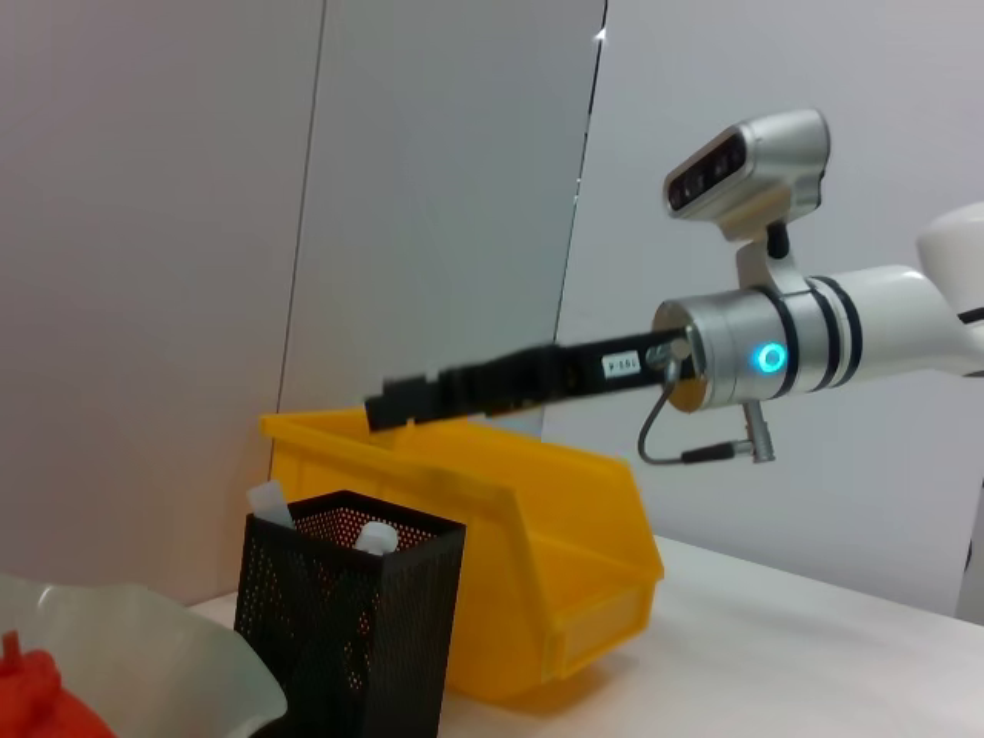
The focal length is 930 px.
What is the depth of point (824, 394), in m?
0.84
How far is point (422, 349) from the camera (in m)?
0.74
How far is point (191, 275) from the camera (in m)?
0.53
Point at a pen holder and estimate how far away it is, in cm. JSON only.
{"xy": [346, 623], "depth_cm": 38.1}
